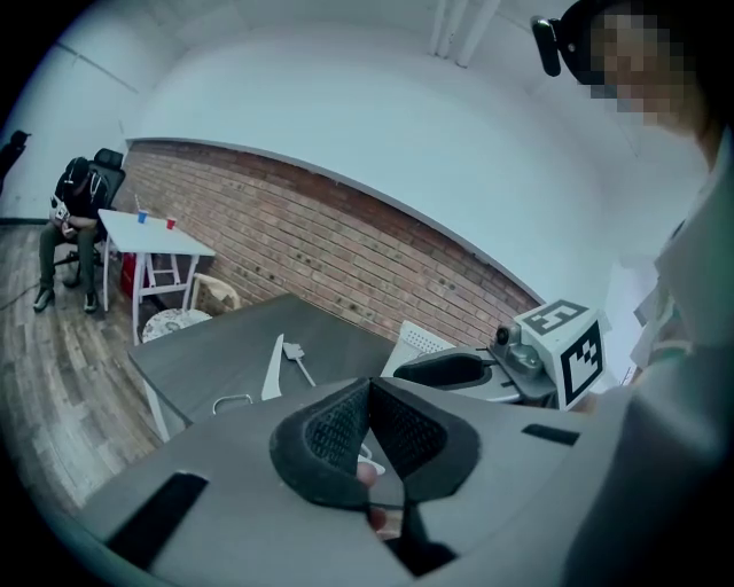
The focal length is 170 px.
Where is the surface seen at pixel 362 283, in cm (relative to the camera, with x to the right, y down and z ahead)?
(-2.6, -4.9, 94.2)

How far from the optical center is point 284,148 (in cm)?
71.7

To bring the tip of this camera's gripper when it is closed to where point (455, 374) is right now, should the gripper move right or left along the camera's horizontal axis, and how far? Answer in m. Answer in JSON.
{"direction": "right", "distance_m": 0.090}

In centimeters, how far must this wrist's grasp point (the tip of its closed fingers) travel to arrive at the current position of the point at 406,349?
29.2

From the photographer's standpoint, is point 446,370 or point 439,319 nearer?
point 446,370

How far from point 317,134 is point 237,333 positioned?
0.999 m

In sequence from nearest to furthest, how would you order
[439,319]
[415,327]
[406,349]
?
1. [406,349]
2. [415,327]
3. [439,319]

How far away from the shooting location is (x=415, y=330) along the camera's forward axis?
61.1 centimetres

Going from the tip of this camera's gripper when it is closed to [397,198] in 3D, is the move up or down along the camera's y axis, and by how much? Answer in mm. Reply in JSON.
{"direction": "up", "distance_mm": 500}

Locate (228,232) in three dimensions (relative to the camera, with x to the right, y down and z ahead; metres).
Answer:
(-0.886, -0.388, 0.899)

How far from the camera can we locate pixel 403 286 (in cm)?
94.4

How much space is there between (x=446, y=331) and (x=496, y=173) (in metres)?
0.968

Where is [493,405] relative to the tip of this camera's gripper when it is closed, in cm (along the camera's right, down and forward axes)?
(4.5, -0.6, -5.4)

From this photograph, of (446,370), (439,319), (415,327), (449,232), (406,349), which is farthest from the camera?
(439,319)

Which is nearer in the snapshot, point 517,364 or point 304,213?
point 517,364

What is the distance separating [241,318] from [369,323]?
64.7cm

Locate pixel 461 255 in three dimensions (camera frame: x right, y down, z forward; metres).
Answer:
(0.542, -0.218, 0.919)

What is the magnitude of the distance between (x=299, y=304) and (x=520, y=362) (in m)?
0.887

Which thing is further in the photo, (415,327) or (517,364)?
(415,327)

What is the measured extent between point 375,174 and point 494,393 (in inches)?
35.83

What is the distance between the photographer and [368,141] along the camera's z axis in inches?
28.08

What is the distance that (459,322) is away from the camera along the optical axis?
973 millimetres

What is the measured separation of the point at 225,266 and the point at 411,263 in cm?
115.2

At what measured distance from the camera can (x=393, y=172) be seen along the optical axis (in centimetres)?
73.8

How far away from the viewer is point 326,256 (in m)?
0.922

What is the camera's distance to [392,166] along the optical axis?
28.88 inches

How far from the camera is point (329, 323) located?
32.07 inches
